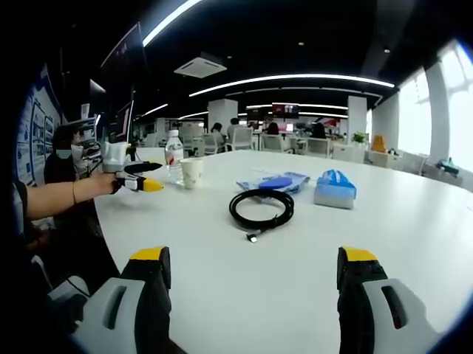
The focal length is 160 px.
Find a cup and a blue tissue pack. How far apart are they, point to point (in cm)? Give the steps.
Cup: pixel (193, 166), depth: about 42.8 cm
Blue tissue pack: pixel (335, 191), depth: about 32.7 cm
Difference in the image plane: about 36.9 cm
Depth difference = 42.8 - 32.7 = 10.1 cm
Distance = sqrt(difference in the image plane^2 + depth difference^2) = sqrt(36.9^2 + 10.1^2) = 38.3 cm
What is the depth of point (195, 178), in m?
0.442
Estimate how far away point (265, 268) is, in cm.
18.0
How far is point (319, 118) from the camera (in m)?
4.642
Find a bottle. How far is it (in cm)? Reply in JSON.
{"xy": [174, 149], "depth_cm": 44.6}
